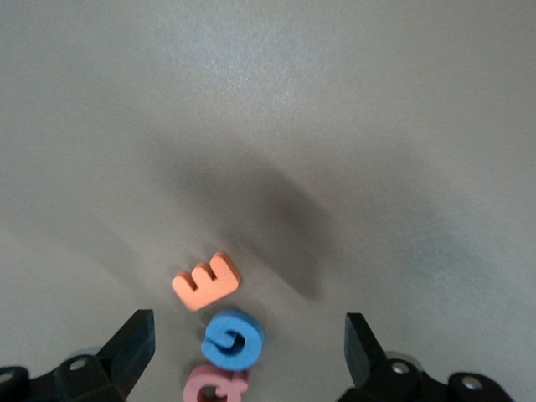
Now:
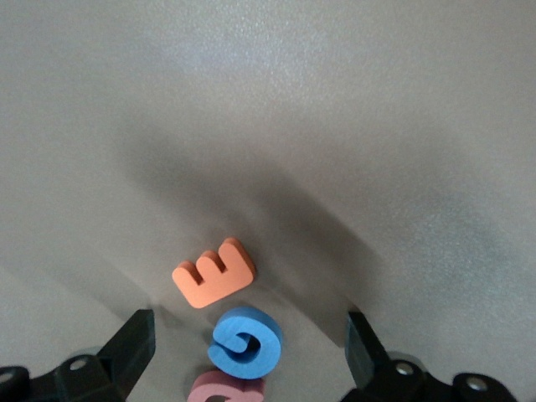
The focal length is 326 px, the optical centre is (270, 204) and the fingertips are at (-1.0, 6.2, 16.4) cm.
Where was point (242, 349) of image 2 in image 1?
[230, 345]
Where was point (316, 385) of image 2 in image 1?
[293, 376]
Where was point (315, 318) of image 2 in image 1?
[293, 316]
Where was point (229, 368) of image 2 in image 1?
[218, 361]
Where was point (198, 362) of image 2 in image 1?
[193, 356]
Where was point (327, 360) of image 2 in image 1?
[302, 353]
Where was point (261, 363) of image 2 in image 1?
[246, 356]
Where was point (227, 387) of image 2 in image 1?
[217, 377]
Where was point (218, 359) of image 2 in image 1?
[209, 353]
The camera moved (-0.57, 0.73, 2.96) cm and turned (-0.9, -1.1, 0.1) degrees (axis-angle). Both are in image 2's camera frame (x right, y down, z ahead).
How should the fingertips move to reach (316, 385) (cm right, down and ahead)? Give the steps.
Same point in image 1: (293, 376)
Lens distortion: small
With the camera's turn undone = (293, 376) rotated by (0.9, 1.1, -0.1) degrees = (299, 370)
Parallax in x = 299 - 316 = -17 px
Pixels from centre = 299 - 270 = 29 px
Depth = (focal length * move right - pixels from centre * move ahead) / parallax = (326 * (-0.57) - 29 * 2.96) / (-17) = (-185.82 - 85.84) / (-17) = -271.66 / (-17) = 16.0 cm
Right of the camera = (x - centre x) * depth / focal length = (316 - 270) * 16.0 / 326 = 2.3 cm
Down from the camera = (y - centre y) * depth / focal length = (385 - 204) * 16.0 / 326 = 8.9 cm
From the fingertips = (right, down, depth) - fingertips = (2.3, 8.9, 16.0) - (-1.0, 6.2, 16.4) = (3.3, 2.7, -0.4) cm
Between the fingers? no
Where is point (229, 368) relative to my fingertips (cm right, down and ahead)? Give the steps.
Same point in image 1: (218, 361)
Lens distortion: small
With the camera's turn undone = (218, 361) rotated by (0.9, 1.1, -0.1) degrees = (225, 354)
Parallax in y = 354 - 368 = -14 px
Pixels from centre = 354 - 204 = 150 px
Depth = (focal length * move down - pixels from centre * move ahead) / parallax = (326 * 0.73 - 150 * 2.96) / (-14) = (237.98 - 444) / (-14) = -206.02 / (-14) = 14.7 cm
Right of the camera = (x - centre x) * depth / focal length = (229 - 270) * 14.7 / 326 = -1.8 cm
Down from the camera = (y - centre y) * depth / focal length = (368 - 204) * 14.7 / 326 = 7.4 cm
From the fingertips = (right, down, depth) - fingertips = (-1.8, 7.4, 14.7) - (-1.0, 6.2, 16.4) = (-0.8, 1.2, -1.7) cm
Between the fingers? maybe
